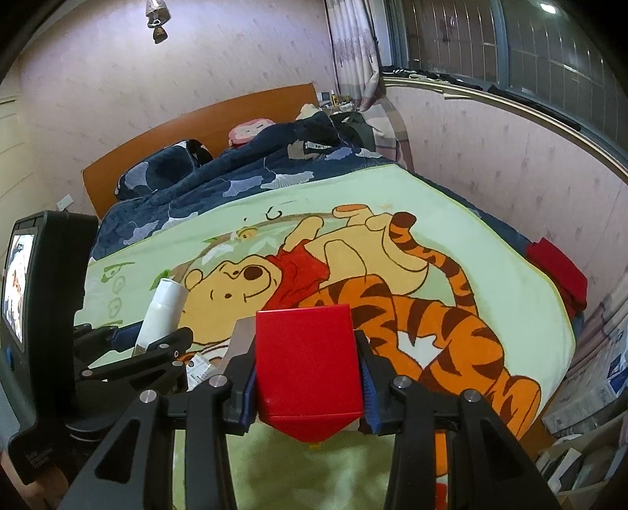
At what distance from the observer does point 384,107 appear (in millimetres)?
1294

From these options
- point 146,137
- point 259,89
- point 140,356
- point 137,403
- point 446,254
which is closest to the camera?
point 137,403

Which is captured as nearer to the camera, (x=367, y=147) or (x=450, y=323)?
(x=450, y=323)

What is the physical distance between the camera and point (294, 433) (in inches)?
3.57

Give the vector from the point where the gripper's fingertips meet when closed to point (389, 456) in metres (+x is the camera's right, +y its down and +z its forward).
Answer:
(0.131, 0.270, 0.166)

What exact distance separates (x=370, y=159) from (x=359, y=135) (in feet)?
1.038

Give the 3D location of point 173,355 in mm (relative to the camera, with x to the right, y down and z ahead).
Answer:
(-89, 55, 132)

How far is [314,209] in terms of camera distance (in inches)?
32.88

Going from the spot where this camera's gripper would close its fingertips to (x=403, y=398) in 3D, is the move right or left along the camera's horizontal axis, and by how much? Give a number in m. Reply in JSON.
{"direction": "right", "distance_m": 0.032}

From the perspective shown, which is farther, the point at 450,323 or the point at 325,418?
the point at 450,323

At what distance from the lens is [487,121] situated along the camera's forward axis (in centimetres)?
78.0

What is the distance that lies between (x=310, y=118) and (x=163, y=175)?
110.7 centimetres

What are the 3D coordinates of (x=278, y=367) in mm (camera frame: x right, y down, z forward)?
(-12, 40, 93)

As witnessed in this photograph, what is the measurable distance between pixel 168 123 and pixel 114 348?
1777 mm

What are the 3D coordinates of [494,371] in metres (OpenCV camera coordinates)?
(0.382, 0.206, 0.355)

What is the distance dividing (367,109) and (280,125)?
60.1cm

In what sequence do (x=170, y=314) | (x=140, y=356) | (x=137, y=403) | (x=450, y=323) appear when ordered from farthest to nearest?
(x=450, y=323) > (x=170, y=314) > (x=140, y=356) > (x=137, y=403)

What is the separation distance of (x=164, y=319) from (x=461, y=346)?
523mm

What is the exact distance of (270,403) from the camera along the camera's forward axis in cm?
8.6

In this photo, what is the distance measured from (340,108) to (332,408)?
2032mm

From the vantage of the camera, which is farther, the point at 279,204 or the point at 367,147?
the point at 367,147

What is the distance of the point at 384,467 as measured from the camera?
28.1 cm

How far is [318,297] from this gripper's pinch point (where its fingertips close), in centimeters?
42.6

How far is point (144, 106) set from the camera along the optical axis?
1.103m

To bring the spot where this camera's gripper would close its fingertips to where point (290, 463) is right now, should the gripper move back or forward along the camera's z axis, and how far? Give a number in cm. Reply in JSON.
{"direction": "forward", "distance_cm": 18.0}

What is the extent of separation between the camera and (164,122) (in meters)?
1.250

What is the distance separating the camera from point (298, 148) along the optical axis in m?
1.329
